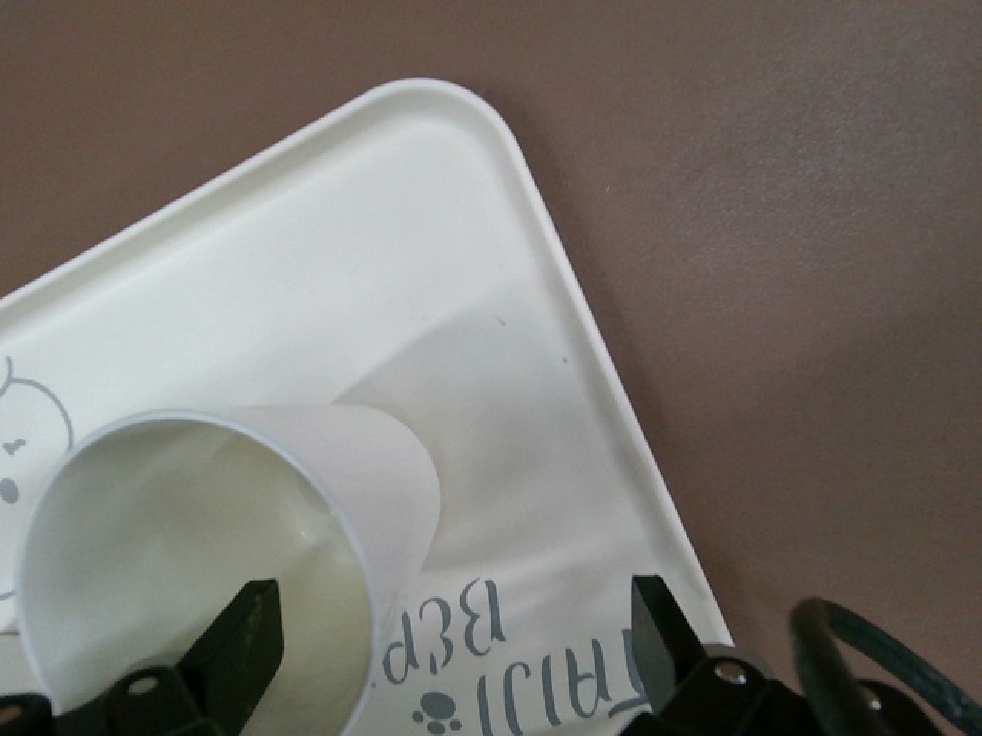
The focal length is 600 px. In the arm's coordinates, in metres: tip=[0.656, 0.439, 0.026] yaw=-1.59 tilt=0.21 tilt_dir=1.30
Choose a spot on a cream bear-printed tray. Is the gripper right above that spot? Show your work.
Cream bear-printed tray: pixel (385, 230)
Where the gripper would land: (476, 553)
Gap right in the image ~ -0.027 m
Gap up in the image ~ 0.102 m
Image right, in the arm's axes = (cos(yaw), sin(yaw)) = (cos(-1.59), sin(-1.59)) = (-0.019, -1.000)
Image up, in the arm's axes = (-sin(yaw), cos(yaw)) = (1.000, -0.019)
Move = gap right * image right + gap up * image up = -0.027 * (-0.019, -1.000) + 0.102 * (1.000, -0.019) = (0.103, 0.025) m
Target = tip + move = (0.656, 0.439) + (0.103, 0.025) = (0.759, 0.464) m
Distance to move = sqrt(0.103**2 + 0.025**2) = 0.106 m
Lined up (within 0.02 m)? 0.106 >= 0.02, so no
